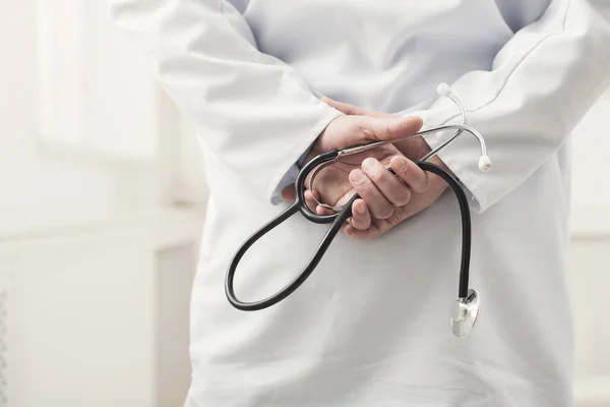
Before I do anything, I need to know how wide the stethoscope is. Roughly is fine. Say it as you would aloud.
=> Eight inches.
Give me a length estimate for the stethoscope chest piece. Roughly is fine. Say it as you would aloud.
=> Two inches.
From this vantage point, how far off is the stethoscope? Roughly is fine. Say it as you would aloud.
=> Thirty-seven inches.
